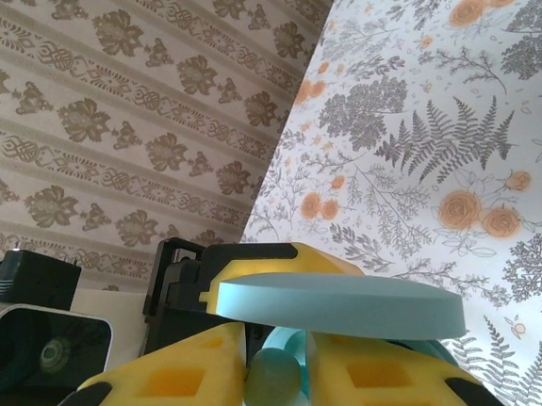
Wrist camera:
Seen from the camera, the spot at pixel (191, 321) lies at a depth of 14.7 centimetres.
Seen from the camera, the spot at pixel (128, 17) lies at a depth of 55.3 centimetres.
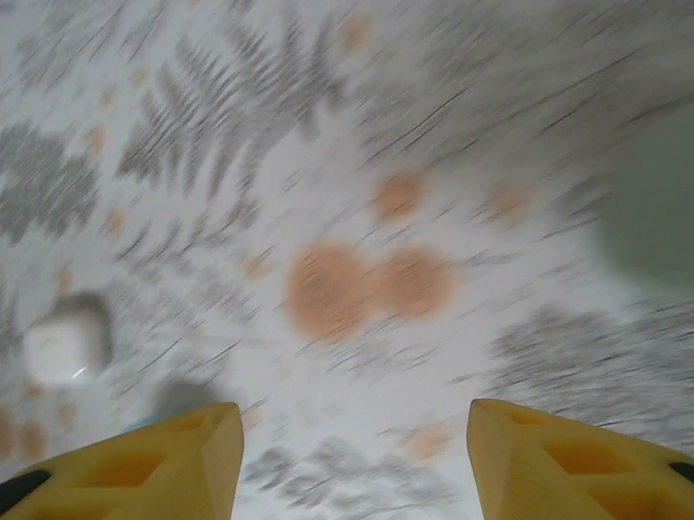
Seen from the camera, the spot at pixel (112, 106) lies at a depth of 26.8 centimetres.
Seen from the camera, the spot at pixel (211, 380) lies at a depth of 22.5 centimetres.
